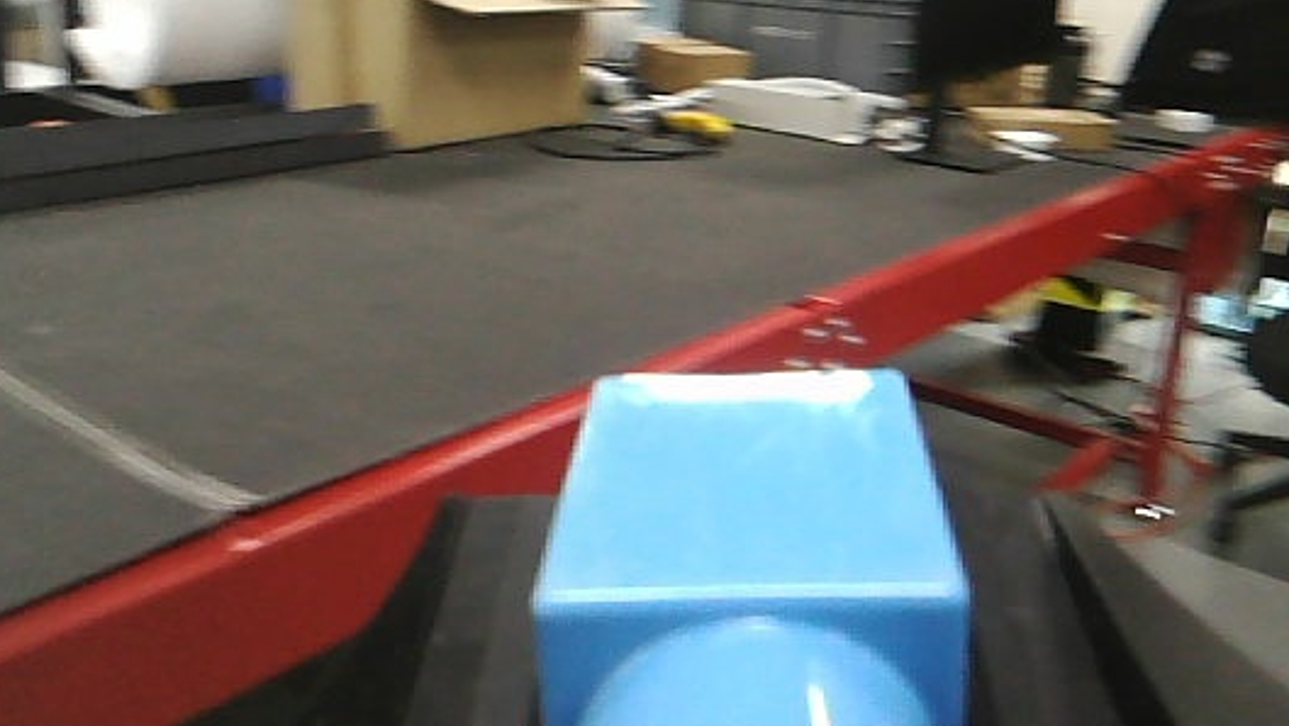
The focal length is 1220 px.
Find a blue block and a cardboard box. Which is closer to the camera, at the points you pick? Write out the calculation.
Blue block: pixel (754, 588), depth ≈ 8.7 cm
Cardboard box: pixel (456, 62), depth ≈ 187.5 cm
Comparison: 8.7 < 187.5
Closer to the camera: blue block
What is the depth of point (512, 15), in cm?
194.8
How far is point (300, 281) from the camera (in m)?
1.248
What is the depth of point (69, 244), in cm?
135.5
